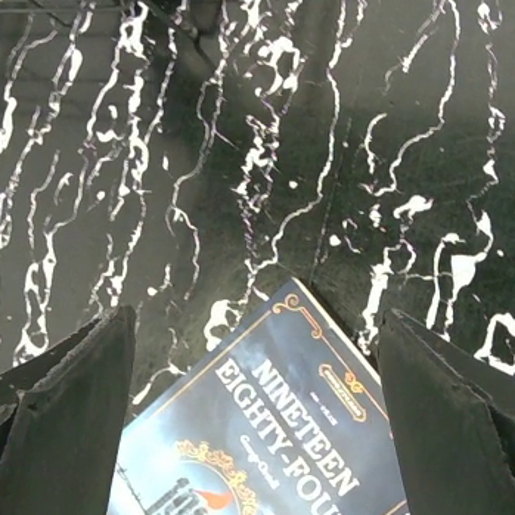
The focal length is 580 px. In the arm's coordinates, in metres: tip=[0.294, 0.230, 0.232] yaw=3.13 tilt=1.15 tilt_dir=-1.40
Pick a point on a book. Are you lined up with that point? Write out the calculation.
Book: pixel (257, 471)
Where the gripper would land if lowered straight down: (394, 360)
Offset right in the picture ≈ -0.081 m
Offset up in the picture ≈ -0.064 m
Picture right, in the arm's axes = (cos(yaw), sin(yaw)) = (cos(3.13), sin(3.13)) = (-1.000, 0.012)
Picture up, in the arm's axes = (-sin(yaw), cos(yaw)) = (-0.012, -1.000)
Move = offset right · picture right + offset up · picture up = -0.081 · (-1.000, 0.012) + (-0.064) · (-0.012, -1.000) = (0.082, 0.063) m
Goal = tip + move = (0.294, 0.230) + (0.082, 0.063) = (0.376, 0.293) m
Length of the move = √(0.082² + 0.063²) = 0.103 m
Lined up (within 0.02 m)? 0.103 ≥ 0.02, so no
